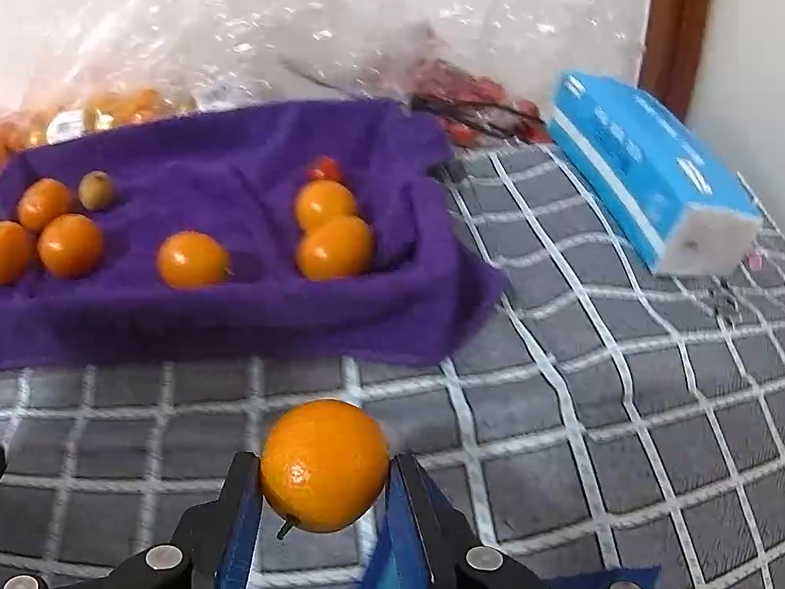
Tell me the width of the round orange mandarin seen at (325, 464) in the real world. ~3.1 cm.
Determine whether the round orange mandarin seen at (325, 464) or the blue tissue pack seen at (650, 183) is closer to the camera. The round orange mandarin.
